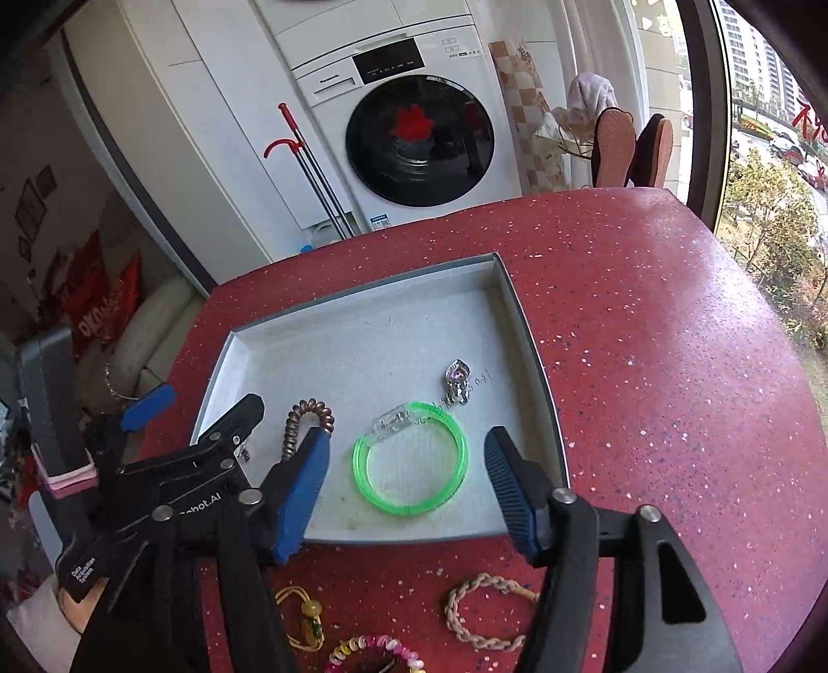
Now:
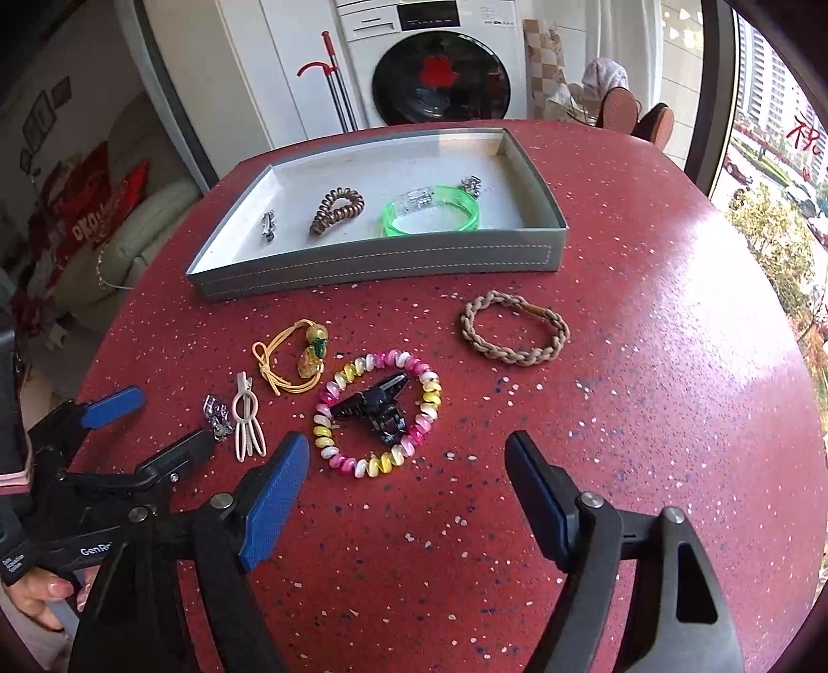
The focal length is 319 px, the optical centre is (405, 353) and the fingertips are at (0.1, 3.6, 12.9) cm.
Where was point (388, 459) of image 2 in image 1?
out of view
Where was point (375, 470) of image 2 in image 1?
out of view
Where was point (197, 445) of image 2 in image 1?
out of view
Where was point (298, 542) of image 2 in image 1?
out of view
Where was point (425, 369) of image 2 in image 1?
[412, 657]
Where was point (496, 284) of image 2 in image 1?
[486, 554]
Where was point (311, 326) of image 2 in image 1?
[305, 602]
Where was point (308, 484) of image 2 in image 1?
out of view
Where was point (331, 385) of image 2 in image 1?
[333, 658]
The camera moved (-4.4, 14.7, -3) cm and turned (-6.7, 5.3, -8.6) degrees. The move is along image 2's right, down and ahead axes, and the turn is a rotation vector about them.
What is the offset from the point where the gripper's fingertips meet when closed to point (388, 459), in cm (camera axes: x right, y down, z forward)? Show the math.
In image 1: out of view, so can't triangulate
Depth by eye ≈ 14.4 cm
Right of the camera ≈ -0.8 cm
Down from the camera ≈ 5.0 cm
Offset = (right, down, depth) - fingertips = (-0.8, 5.0, 14.4) - (0.1, 3.6, 12.9) = (-0.9, 1.4, 1.5) cm
Between the fingers? maybe
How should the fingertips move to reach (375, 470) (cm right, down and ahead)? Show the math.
In image 1: out of view, so can't triangulate
Depth by eye ≈ 14.1 cm
Right of the camera ≈ -1.4 cm
Down from the camera ≈ 5.5 cm
Offset = (right, down, depth) - fingertips = (-1.4, 5.5, 14.1) - (0.1, 3.6, 12.9) = (-1.5, 1.9, 1.2) cm
Between the fingers? no
